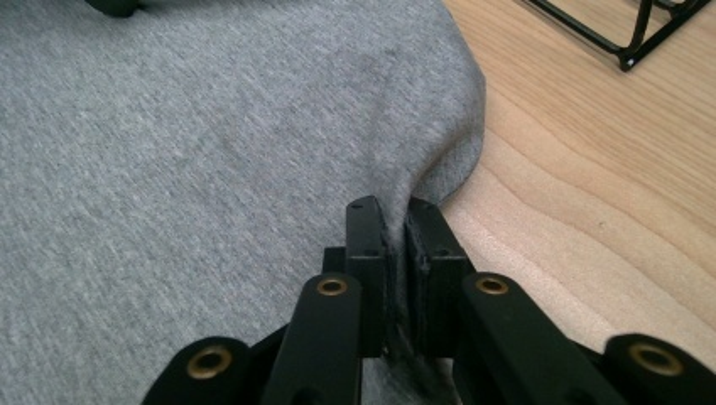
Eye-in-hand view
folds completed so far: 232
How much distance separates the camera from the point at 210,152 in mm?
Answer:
107 millimeters.
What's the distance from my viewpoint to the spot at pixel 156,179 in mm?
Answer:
104 millimeters.
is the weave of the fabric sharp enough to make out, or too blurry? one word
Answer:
sharp
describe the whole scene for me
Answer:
a black gripper is pinching a fold of heathered grey fabric that's spread over a light wood-grain surface. part of a black wire or metal frame shows in the top right corner, and a small dark object peeks in at the top left.
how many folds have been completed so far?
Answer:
232 folds
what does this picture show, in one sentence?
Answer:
a black two-fingered gripper holding a bunched edge of grey cloth on a pale wooden surface.
